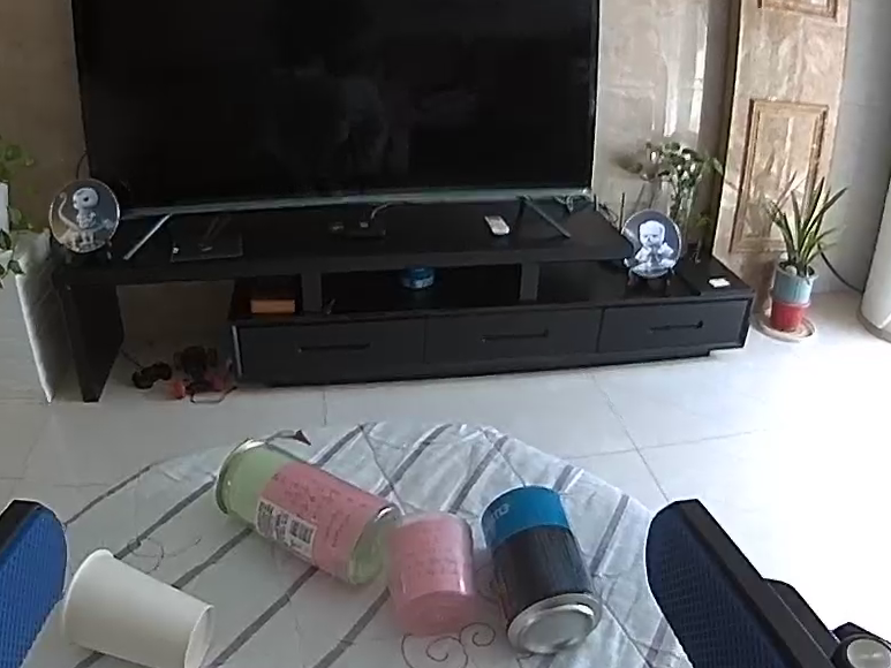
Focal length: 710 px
Tell me the width of the small pink cup in the real world. In centimeters, please. No need to be exact. Number only.
Answer: 6
What's the depth to the blue-and-black can in centimeters? No need to be exact. Number only.
Answer: 42
Tell me the distance from the viewpoint to the small pink cup. In centimeters, please. No need to be exact. Number only.
Answer: 46
How far is it from the blue-and-black can at (542, 581) over to the small pink cup at (427, 549) in centimeters? No need to be exact. Number only.
Answer: 8
